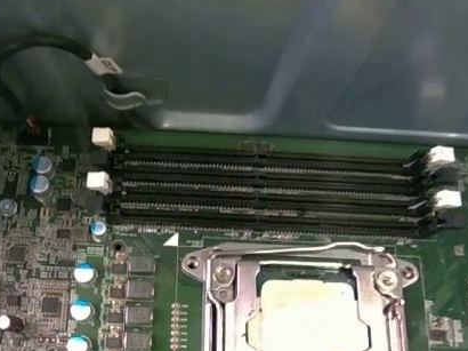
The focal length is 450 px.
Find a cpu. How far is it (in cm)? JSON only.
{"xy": [311, 335], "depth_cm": 18.1}
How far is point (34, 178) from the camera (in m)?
0.195
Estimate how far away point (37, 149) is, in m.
0.208
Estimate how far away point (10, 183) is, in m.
0.203
